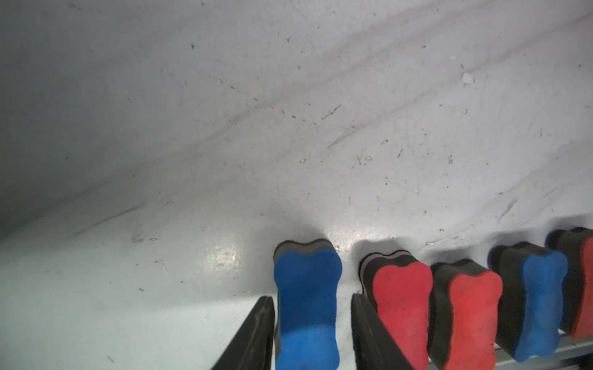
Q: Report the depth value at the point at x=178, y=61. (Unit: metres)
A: 0.102 metres
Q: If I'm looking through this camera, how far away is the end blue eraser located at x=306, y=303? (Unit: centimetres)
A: 10.0 centimetres
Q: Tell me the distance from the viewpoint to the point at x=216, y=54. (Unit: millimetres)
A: 104 millimetres
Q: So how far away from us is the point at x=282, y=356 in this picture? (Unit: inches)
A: 3.9 inches
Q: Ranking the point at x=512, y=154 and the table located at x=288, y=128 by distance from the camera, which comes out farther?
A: The point at x=512, y=154
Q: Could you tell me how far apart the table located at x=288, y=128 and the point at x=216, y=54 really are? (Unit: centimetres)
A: 4.9 centimetres
